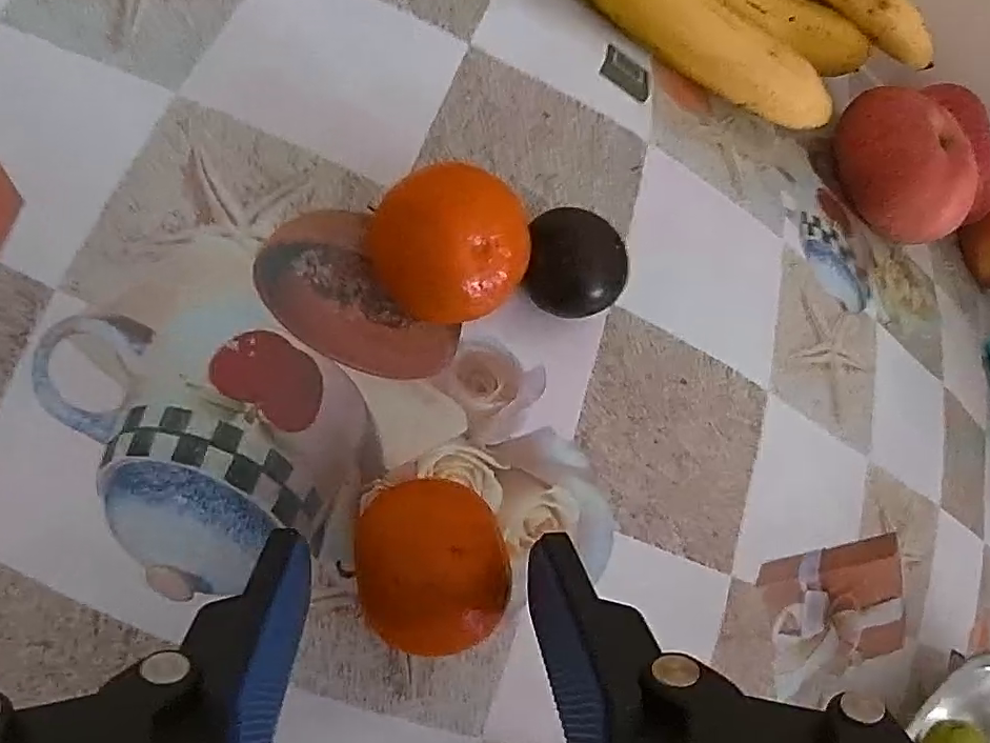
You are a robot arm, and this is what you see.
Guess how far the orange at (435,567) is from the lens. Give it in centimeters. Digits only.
11.3
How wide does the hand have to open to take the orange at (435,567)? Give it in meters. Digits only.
0.031
